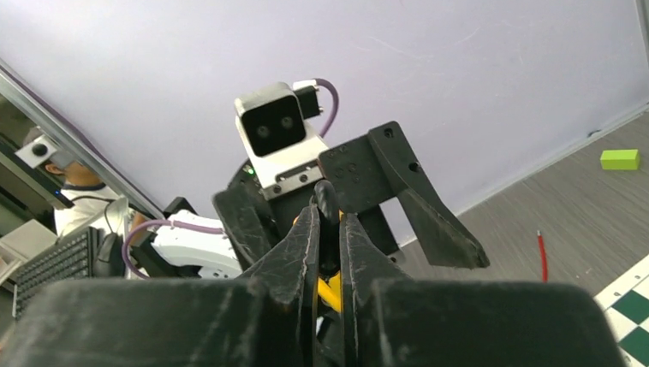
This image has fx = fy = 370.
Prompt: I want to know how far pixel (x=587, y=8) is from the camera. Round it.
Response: About 65 cm.

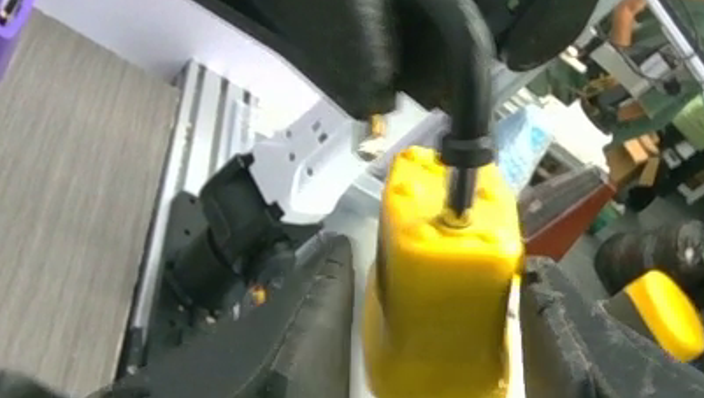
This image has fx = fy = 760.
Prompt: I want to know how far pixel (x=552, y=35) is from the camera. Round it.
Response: About 46 cm.

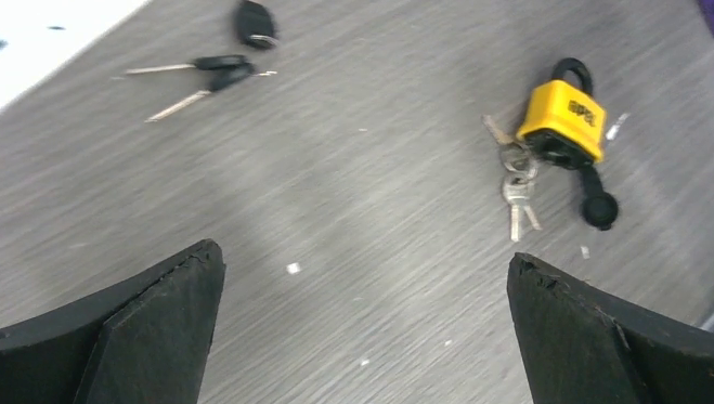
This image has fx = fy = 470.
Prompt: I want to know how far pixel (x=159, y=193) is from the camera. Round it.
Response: About 22 cm.

